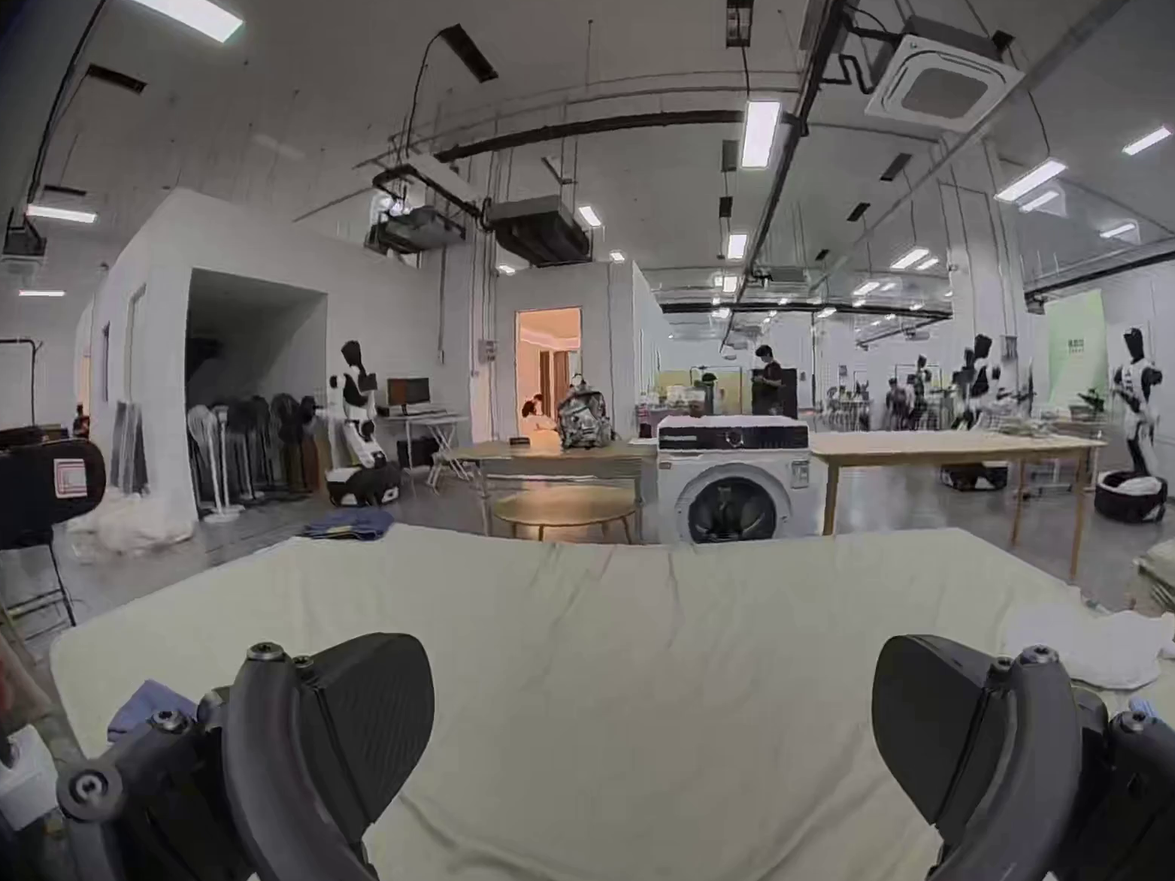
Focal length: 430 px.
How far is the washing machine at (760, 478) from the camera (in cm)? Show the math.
Real size ≈ 63.1 cm
Edges: (657, 480), (818, 477)
Size in pixels = √((818 - 657)² + (480 - 477)²) = 161 px
Distance = focal length × real size / size in pixels = 430 × 63.1 / 161 = 168.5 cm
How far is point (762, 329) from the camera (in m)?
8.241
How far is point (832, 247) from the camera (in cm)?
804.8
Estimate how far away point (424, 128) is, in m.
4.880
